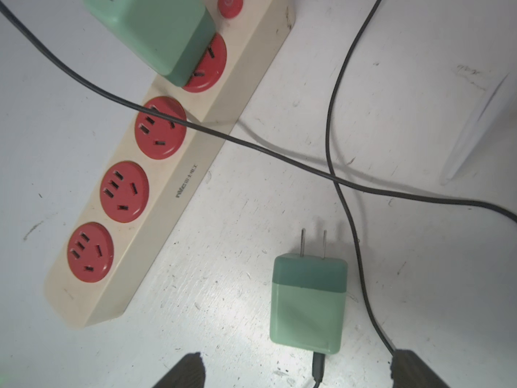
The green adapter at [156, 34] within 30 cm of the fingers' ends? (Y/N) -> Y
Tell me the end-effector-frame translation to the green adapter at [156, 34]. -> 2.4 in to the left, 4.3 in up and 3.0 in forward
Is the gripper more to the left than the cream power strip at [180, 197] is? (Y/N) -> N
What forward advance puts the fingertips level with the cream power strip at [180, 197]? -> 3.6 in
